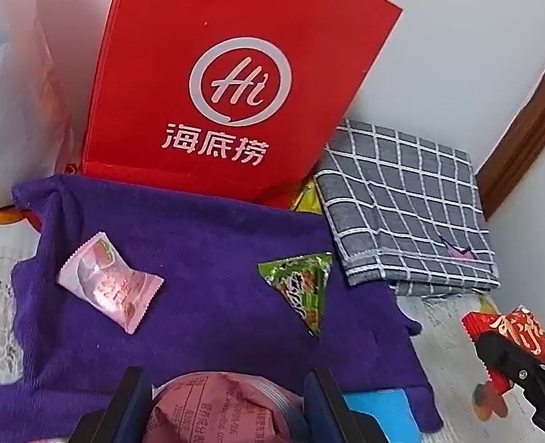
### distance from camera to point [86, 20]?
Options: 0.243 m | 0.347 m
0.347 m

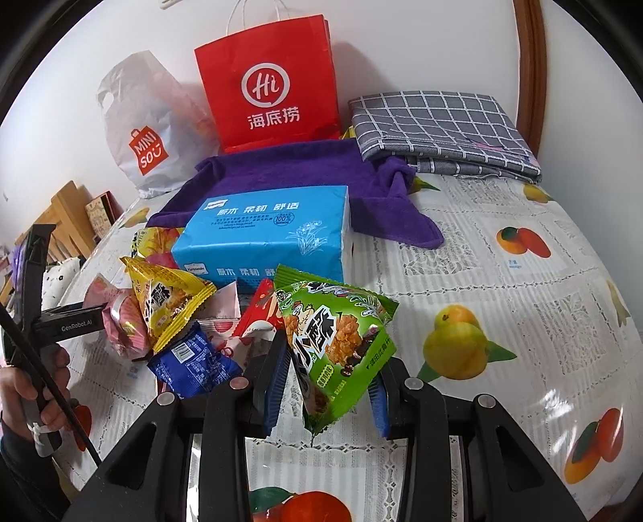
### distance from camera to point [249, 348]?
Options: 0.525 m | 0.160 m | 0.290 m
0.160 m

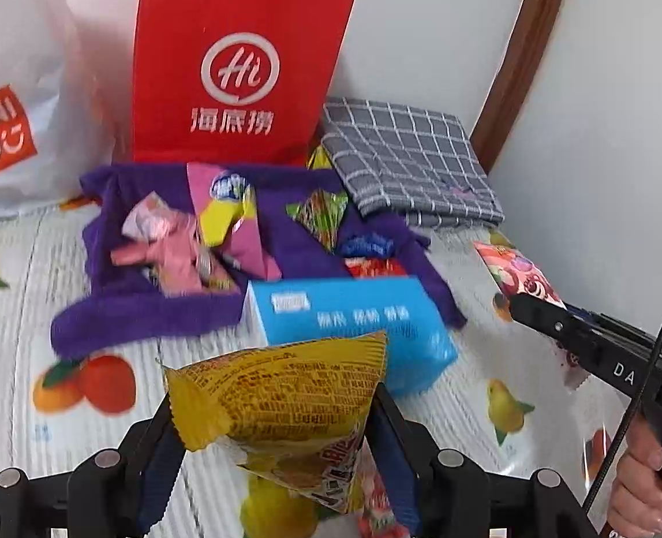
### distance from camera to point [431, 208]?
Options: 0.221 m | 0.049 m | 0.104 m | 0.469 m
0.469 m

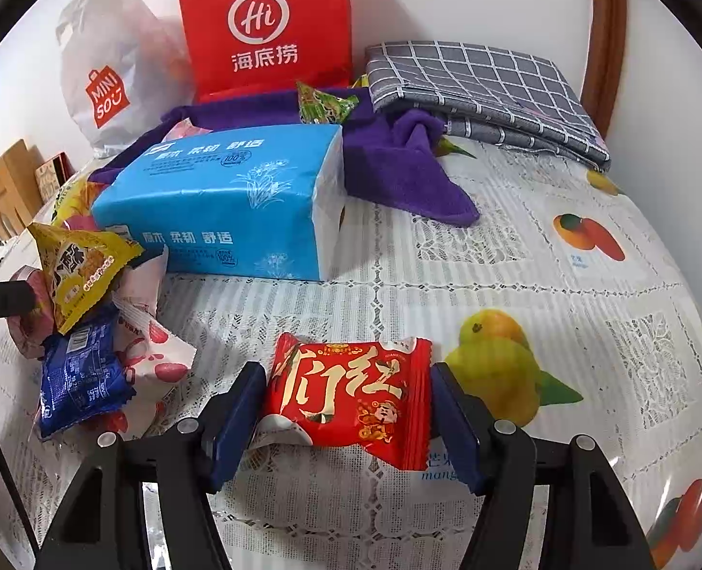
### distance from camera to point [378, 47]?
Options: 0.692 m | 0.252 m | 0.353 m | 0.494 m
0.353 m

